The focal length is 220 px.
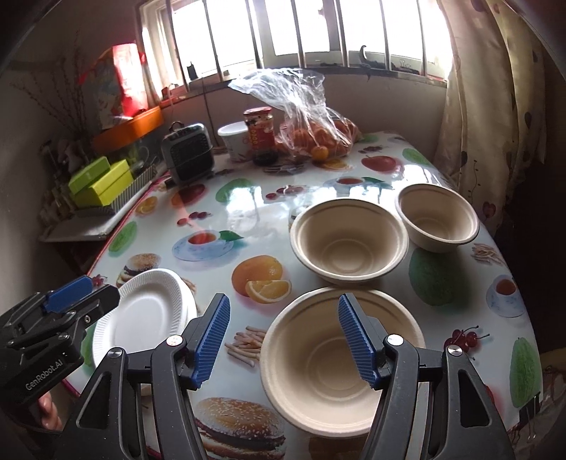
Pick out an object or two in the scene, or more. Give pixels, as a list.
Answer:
- curtain [488, 105]

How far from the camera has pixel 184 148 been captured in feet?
1.396

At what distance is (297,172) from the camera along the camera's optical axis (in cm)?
44.4

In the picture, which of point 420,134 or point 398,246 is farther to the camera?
point 420,134

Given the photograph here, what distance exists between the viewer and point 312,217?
0.267m

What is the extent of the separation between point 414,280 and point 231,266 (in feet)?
0.767

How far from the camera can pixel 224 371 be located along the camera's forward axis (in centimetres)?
18.4

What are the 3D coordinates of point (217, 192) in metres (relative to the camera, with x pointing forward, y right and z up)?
(0.433, -0.137, 0.100)

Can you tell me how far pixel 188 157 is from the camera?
1.459ft

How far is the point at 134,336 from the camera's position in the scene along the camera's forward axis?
0.215 meters

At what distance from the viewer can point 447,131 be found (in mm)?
499

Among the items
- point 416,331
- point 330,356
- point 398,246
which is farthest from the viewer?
point 398,246

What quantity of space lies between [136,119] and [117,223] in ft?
1.154

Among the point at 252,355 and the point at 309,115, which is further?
the point at 309,115

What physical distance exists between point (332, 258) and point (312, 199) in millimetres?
140

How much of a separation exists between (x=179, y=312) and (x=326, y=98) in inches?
27.07

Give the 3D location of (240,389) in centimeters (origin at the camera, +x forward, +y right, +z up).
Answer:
(17.0, -4.0, -14.1)

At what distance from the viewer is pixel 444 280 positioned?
0.213m
